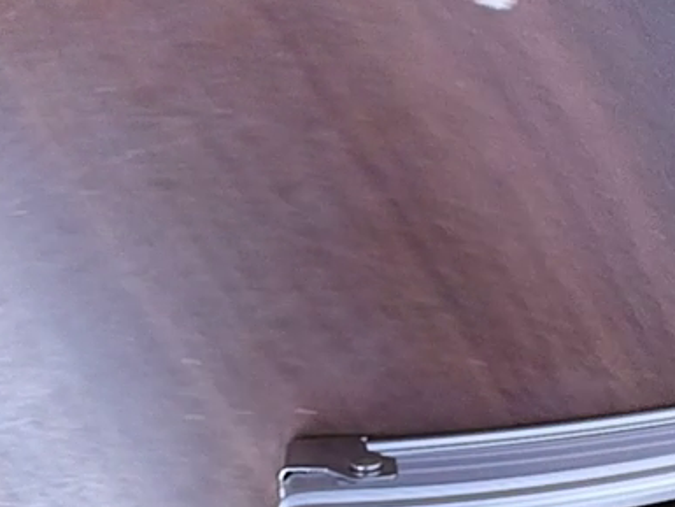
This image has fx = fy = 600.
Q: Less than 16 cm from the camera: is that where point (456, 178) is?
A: yep
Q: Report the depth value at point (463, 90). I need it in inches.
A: about 4.1 in
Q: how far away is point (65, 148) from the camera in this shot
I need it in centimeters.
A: about 10.1 cm
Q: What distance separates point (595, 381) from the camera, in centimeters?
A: about 11.0 cm
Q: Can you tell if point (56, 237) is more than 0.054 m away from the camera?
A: yep
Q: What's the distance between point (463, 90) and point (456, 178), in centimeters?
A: about 1.6 cm
